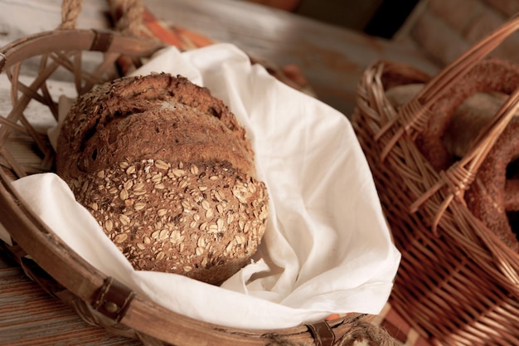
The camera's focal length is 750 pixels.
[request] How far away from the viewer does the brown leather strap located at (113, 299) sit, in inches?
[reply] Approximately 21.9 in.
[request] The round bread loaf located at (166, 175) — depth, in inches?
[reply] Approximately 26.5 in.
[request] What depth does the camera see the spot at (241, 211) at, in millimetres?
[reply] Approximately 702 mm.
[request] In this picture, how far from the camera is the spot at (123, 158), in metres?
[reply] Approximately 0.677 m.
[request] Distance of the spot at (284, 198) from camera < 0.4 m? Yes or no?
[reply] No.
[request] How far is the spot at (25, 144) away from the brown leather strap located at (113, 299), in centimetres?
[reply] Approximately 29.1 cm.
